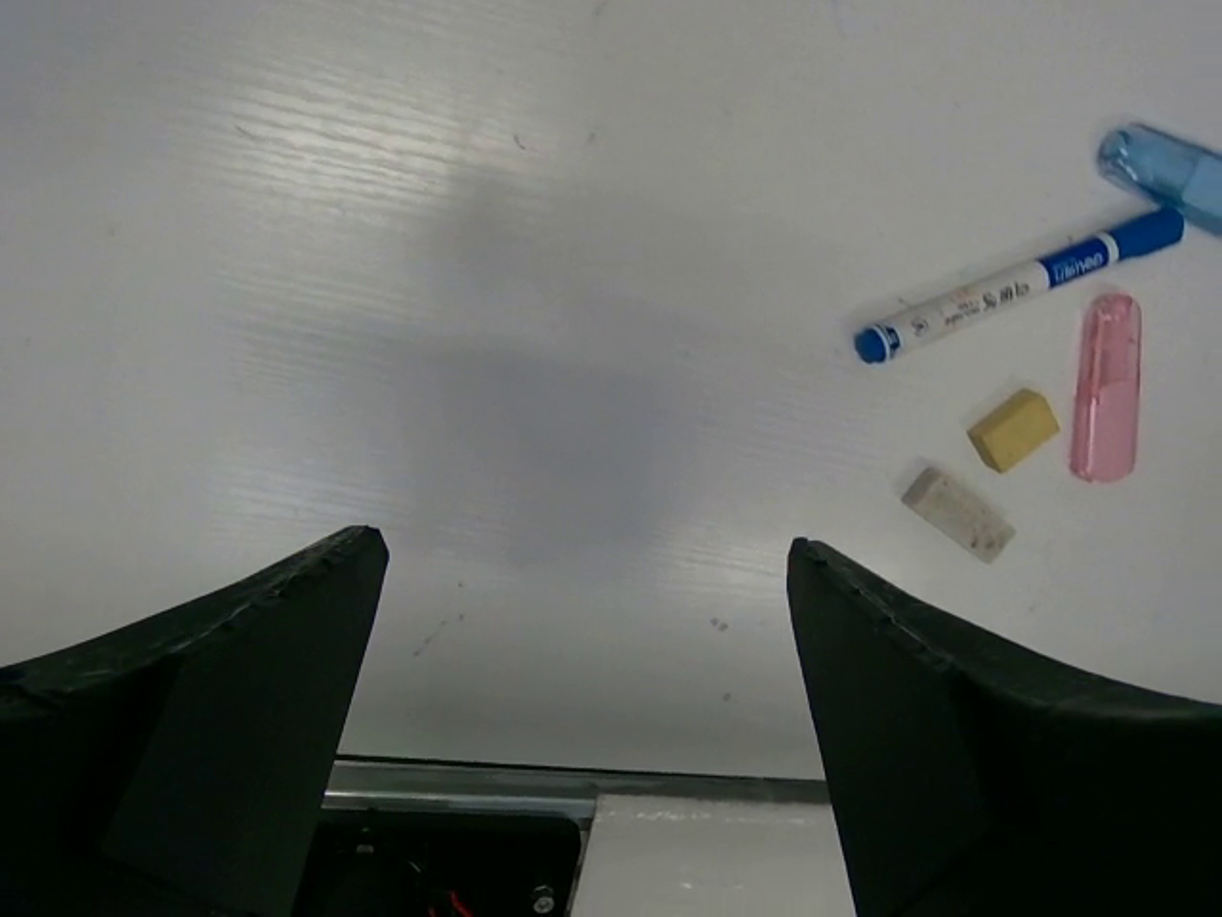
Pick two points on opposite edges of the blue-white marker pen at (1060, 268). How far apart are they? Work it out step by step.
Real size ~ 14.7 cm
Edge pixels: (857, 351), (1182, 219)
Size in pixels = sqrt((1182 - 857)**2 + (351 - 219)**2) = 351 px
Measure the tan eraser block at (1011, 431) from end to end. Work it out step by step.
Real size ~ 3.5 cm
Edge pixels: (979, 456), (1047, 405)
Size in pixels = sqrt((1047 - 979)**2 + (456 - 405)**2) = 85 px
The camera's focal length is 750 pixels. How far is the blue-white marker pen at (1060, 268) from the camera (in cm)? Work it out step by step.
Depth = focal length * real size / size in pixels = 750 * 14.7 / 351 = 31.4 cm
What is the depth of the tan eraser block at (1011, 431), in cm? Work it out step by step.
Depth = focal length * real size / size in pixels = 750 * 3.5 / 85 = 30.9 cm
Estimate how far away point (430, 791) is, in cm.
33.9
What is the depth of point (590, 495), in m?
0.309
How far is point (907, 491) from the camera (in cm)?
33.5
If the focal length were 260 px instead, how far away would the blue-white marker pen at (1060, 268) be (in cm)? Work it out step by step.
Depth = focal length * real size / size in pixels = 260 * 14.7 / 351 = 10.9 cm
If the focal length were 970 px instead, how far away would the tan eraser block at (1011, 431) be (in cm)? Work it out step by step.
Depth = focal length * real size / size in pixels = 970 * 3.5 / 85 = 39.9 cm
